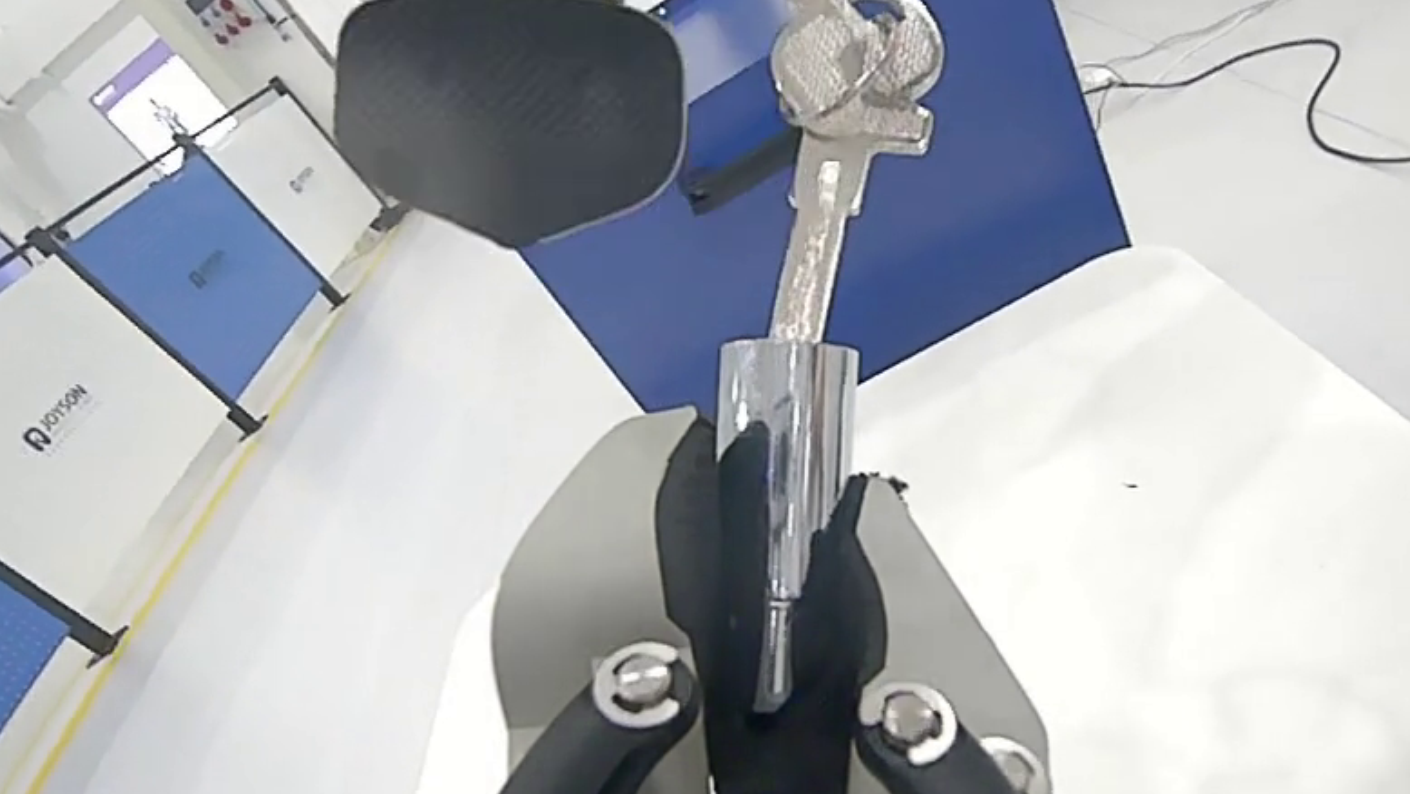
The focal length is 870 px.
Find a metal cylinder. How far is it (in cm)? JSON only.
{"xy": [798, 388], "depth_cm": 11.3}
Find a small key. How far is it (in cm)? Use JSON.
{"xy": [854, 77], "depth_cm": 12.3}
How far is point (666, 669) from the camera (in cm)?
8.3
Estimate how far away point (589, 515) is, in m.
0.100
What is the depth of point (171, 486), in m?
3.595
